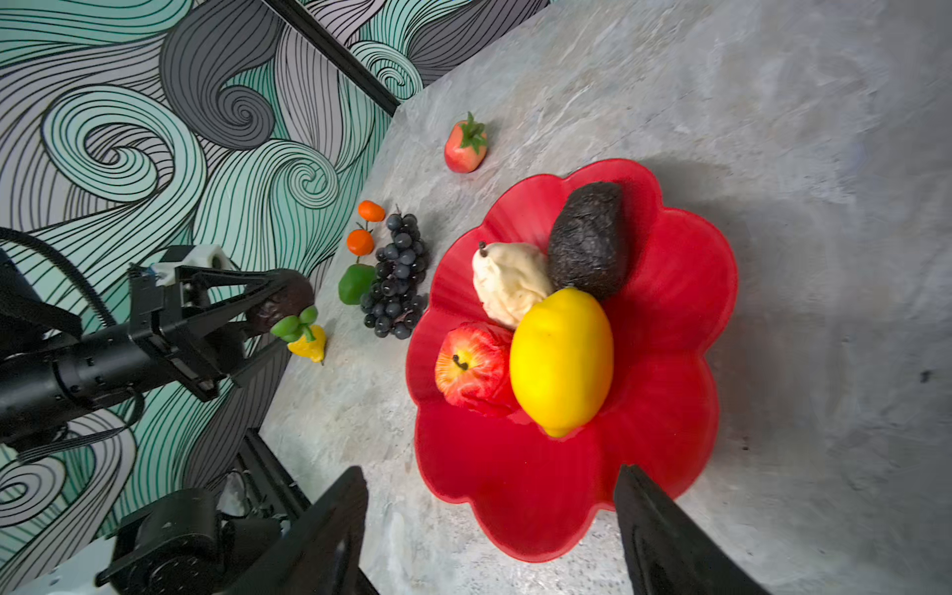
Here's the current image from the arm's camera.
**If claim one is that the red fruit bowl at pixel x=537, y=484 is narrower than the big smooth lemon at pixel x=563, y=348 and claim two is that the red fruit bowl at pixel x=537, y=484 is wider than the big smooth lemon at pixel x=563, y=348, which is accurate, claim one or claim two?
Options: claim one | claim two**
claim two

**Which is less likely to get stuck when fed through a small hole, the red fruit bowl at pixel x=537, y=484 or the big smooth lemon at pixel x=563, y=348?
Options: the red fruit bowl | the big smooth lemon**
the big smooth lemon

